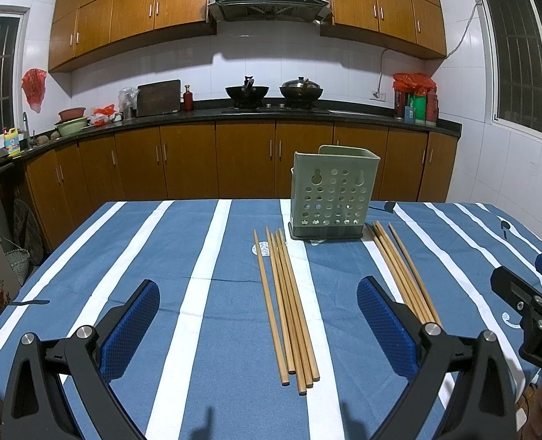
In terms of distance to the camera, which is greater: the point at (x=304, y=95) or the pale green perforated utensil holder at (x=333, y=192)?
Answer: The point at (x=304, y=95).
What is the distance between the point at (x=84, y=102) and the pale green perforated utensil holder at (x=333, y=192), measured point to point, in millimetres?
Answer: 2608 millimetres.
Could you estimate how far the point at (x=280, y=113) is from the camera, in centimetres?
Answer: 138.4 centimetres.
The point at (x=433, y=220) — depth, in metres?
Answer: 0.464 metres.
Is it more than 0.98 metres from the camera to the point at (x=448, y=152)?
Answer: Yes.
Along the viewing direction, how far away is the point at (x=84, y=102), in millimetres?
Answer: 1629 millimetres.
